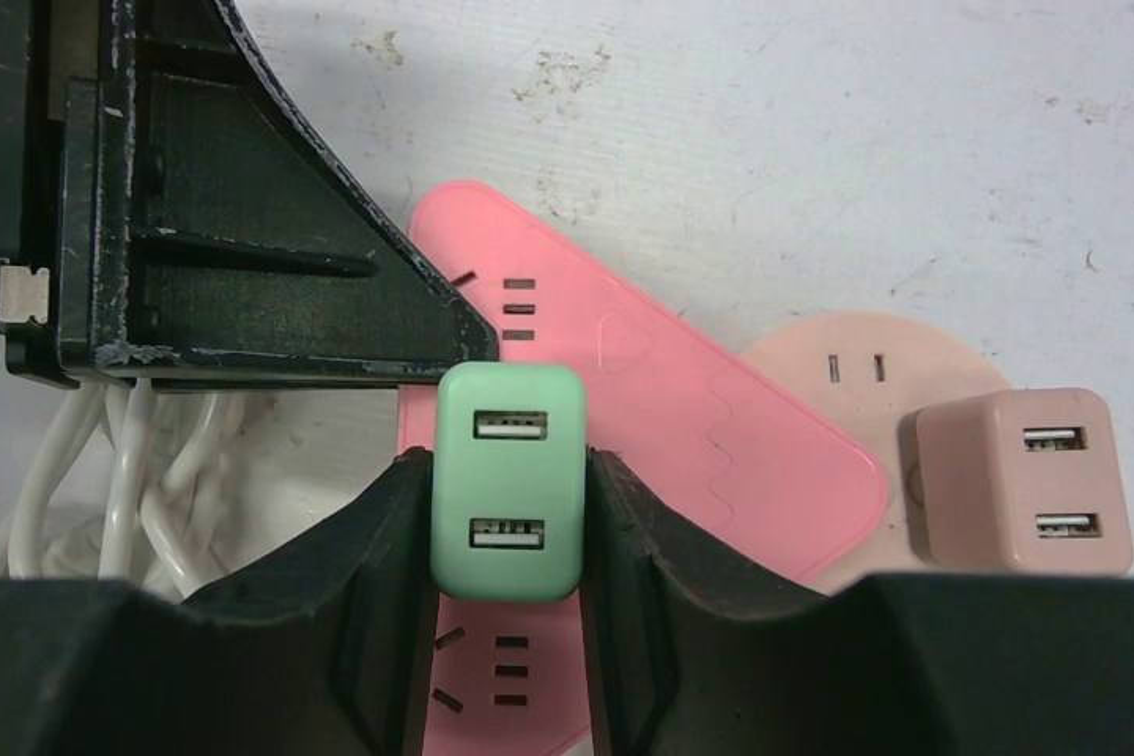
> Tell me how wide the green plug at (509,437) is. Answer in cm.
Approximately 2.5 centimetres.
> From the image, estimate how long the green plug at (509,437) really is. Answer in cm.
Approximately 3.9 centimetres.
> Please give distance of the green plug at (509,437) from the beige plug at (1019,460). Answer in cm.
Approximately 12.1 centimetres.
